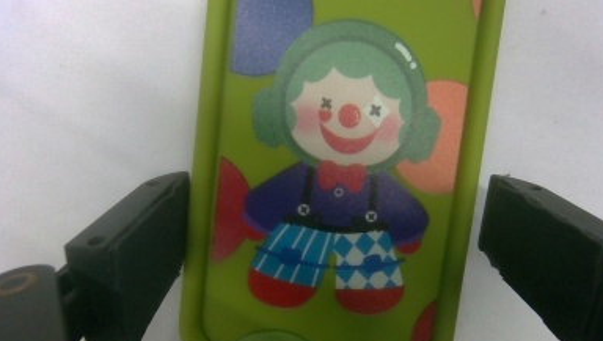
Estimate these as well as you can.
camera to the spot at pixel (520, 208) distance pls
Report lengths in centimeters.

7.5

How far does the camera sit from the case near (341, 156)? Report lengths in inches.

3.6

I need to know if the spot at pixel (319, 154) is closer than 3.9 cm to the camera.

no

